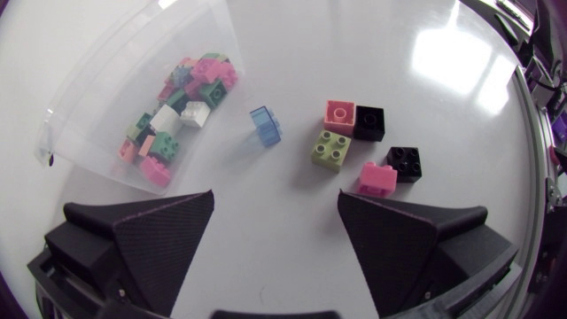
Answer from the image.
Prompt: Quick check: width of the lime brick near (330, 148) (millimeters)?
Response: 31 mm

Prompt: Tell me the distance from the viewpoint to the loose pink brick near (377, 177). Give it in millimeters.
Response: 153 mm

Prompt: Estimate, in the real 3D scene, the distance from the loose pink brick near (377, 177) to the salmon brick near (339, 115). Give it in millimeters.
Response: 85 mm

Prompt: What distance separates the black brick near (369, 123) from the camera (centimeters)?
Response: 19.0 cm

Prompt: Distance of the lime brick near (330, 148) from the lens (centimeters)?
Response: 19.0 cm

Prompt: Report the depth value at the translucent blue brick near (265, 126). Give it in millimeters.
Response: 208 mm

